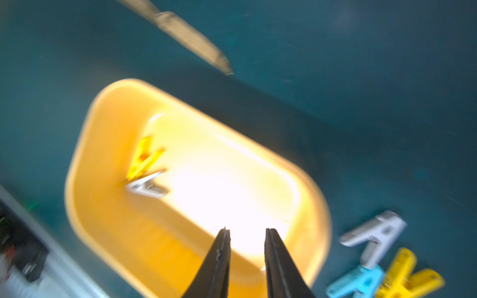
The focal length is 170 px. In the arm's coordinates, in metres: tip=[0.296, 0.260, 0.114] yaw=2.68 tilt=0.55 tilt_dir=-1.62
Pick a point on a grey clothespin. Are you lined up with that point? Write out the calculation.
Grey clothespin: pixel (141, 186)
Spot straight below the gripper: (264, 199)
Gap right in the image ≈ -0.164 m
Gap up in the image ≈ 0.004 m
Image right, in the arm's axes = (cos(yaw), sin(yaw)) = (cos(2.68), sin(2.68)) = (-0.895, 0.445)
Image up, in the arm's axes = (-sin(yaw), cos(yaw)) = (-0.445, -0.895)
Move = gap right * image right + gap up * image up = -0.164 * (-0.895, 0.445) + 0.004 * (-0.445, -0.895) = (0.145, -0.077) m
New position = tip + move = (0.296, 0.260) + (0.145, -0.077) = (0.441, 0.183) m
Distance to move = sqrt(0.145^2 + (-0.077)^2) = 0.164 m
Lined up (within 0.02 m)? 0.164 >= 0.02, so no
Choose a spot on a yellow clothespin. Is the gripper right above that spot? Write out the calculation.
Yellow clothespin: pixel (144, 158)
Spot straight below the gripper: (264, 199)
Gap right in the image ≈ -0.161 m
Gap up in the image ≈ 0.041 m
Image right, in the arm's axes = (cos(yaw), sin(yaw)) = (cos(2.68), sin(2.68)) = (-0.895, 0.445)
Image up, in the arm's axes = (-sin(yaw), cos(yaw)) = (-0.445, -0.895)
Move = gap right * image right + gap up * image up = -0.161 * (-0.895, 0.445) + 0.041 * (-0.445, -0.895) = (0.126, -0.108) m
New position = tip + move = (0.296, 0.260) + (0.126, -0.108) = (0.422, 0.152) m
Distance to move = sqrt(0.126^2 + (-0.108)^2) = 0.166 m
Lined up (within 0.02 m)? 0.166 >= 0.02, so no
